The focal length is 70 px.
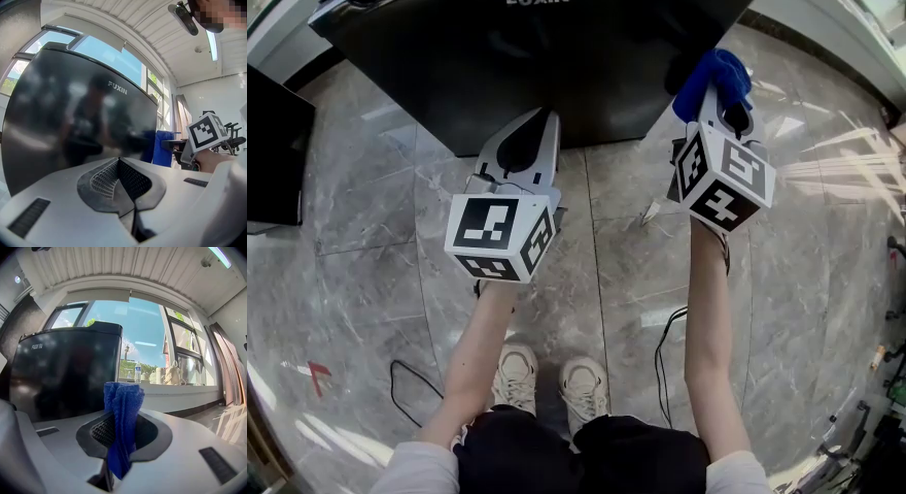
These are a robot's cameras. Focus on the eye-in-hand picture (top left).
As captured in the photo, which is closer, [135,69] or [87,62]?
[87,62]

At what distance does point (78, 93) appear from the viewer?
0.364 feet

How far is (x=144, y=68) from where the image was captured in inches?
68.50

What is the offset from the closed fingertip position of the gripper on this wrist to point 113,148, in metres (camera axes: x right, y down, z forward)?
(-0.023, 0.003, 0.043)

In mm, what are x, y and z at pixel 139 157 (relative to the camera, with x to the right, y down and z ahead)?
(50, 104, 211)

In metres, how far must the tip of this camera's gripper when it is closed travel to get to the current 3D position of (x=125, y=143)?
0.065

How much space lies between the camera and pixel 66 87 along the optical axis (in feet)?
0.321

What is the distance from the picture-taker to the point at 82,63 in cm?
11.0

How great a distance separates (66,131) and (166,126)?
7.467 ft

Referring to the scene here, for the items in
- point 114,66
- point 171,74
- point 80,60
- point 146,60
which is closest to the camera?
point 80,60

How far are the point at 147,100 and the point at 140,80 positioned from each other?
1.990 meters

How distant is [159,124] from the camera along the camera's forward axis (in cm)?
209.3

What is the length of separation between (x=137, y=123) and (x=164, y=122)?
7.040 ft

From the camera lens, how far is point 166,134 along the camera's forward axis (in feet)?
0.801

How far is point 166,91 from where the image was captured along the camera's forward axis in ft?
7.025

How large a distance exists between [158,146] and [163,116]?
2.136 m

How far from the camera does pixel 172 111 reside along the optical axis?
6.328 feet

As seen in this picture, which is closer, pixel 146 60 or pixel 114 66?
pixel 114 66

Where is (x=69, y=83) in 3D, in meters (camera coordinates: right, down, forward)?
(-0.095, -0.071, 0.100)

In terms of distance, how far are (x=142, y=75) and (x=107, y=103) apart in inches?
84.13

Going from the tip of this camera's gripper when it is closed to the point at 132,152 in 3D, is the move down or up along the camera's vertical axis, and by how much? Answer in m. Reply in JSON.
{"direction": "down", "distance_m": 0.027}

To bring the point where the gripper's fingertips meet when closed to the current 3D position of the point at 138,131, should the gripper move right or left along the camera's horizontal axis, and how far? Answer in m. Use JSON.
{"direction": "right", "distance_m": 0.042}

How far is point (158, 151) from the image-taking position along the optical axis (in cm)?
24.9

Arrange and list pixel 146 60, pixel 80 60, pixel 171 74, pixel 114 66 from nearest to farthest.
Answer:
pixel 80 60 → pixel 114 66 → pixel 146 60 → pixel 171 74

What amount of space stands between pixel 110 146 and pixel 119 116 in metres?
0.069

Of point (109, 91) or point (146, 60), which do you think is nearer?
point (109, 91)

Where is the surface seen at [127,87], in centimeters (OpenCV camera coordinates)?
(1.2, -9.4, 17.9)
